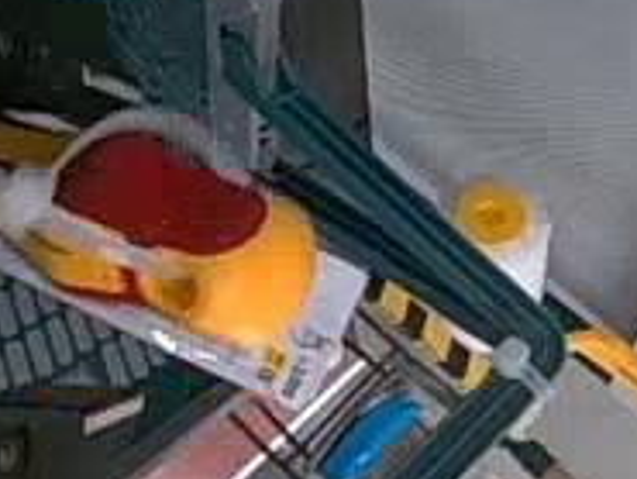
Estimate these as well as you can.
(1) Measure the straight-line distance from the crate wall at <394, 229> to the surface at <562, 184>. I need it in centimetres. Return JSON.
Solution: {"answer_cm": 26.0}
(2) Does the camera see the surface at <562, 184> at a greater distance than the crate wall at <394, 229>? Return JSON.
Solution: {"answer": true}
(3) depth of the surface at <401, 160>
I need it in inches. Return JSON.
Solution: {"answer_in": 22.7}
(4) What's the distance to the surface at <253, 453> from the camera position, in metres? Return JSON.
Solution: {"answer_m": 3.038}
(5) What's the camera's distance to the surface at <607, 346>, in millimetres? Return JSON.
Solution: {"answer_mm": 268}
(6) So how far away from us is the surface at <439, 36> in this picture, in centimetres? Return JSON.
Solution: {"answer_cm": 43.0}
